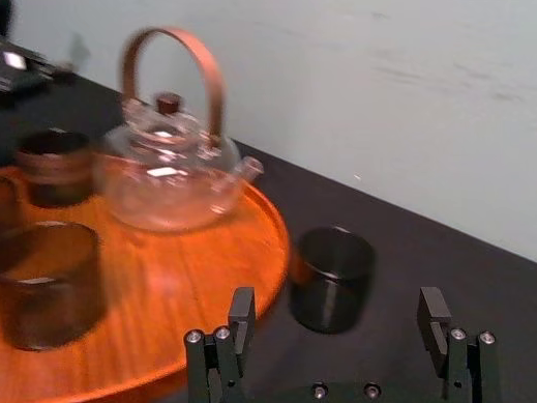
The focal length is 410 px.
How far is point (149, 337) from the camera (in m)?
0.291
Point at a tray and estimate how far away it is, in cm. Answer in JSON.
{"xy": [170, 284], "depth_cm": 34.1}
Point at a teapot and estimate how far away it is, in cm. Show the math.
Location: (170, 175)
Edge pixels: (125, 50), (202, 226)
Size in the image = √((202 - 125)² + (226 - 50)²) = 192 px
Real size ≈ 18.7 cm
Distance = focal length · real size / size in the image = 410 · 18.7 / 192 = 39.9 cm
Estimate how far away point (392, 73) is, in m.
0.496
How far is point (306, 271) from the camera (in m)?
0.308
